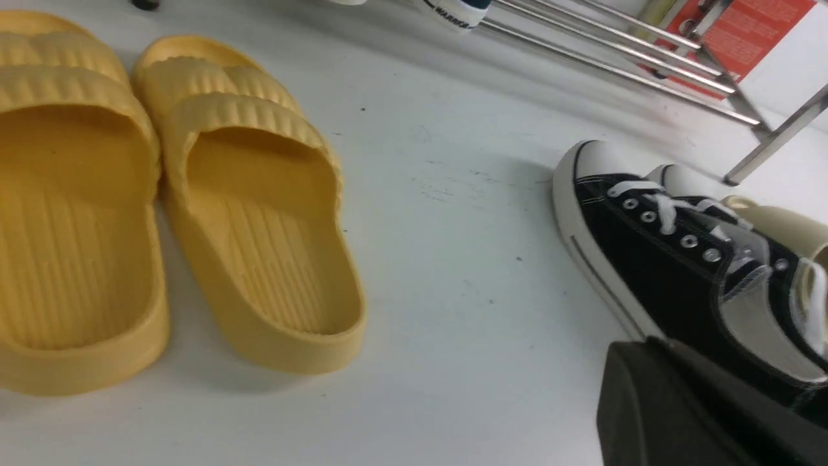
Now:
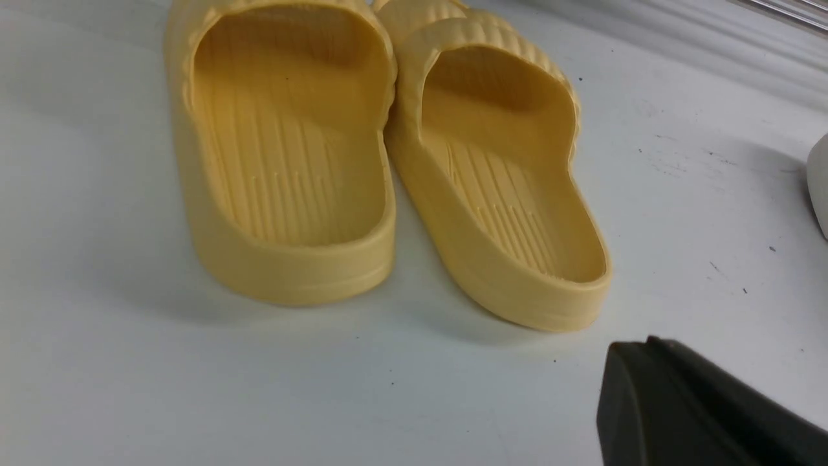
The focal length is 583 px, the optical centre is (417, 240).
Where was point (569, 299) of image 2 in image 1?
[326, 350]
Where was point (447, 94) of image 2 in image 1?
[224, 147]
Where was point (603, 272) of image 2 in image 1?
[358, 318]
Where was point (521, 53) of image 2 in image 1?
[277, 129]
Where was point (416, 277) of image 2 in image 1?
[194, 341]
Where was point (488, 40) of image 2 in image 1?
[242, 120]
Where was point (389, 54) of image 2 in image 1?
[148, 137]
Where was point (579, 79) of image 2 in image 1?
[362, 109]
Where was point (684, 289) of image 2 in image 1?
[438, 309]
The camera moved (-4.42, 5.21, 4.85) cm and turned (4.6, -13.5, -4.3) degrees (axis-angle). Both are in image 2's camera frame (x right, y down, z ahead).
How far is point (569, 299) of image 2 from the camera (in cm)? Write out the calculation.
Match in image 1: (326, 350)
Lens distortion: small
Corrected for the turn = (326, 350) rotated by (-4.6, 13.5, 4.3) degrees = (454, 396)
Disparity in x = 454 − 569 = -115 px
Pixels from centre = 454 − 417 = 37 px
Depth = (focal length × move right − pixels from centre × move ahead) / disparity = (583 × (-4.42) − 37 × 4.85) / (-115) = (-2576.86 − 179.45) / (-115) = -2756.31 / (-115) = 24.0 cm
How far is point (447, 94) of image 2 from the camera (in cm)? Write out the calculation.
Match in image 1: (224, 147)
Lens distortion: small
Corrected for the turn = (224, 147) rotated by (-4.6, 13.5, 4.3) degrees = (374, 189)
Disparity in y = 189 − 94 = 95 px
Pixels from centre = 189 − 240 = -51 px
Depth = (focal length × move down − pixels from centre × move ahead) / disparity = (583 × 5.21 − (-51) × 4.85) / 95 = (3037.43 − (-247.35)) / 95 = 3284.78 / 95 = 34.6 cm
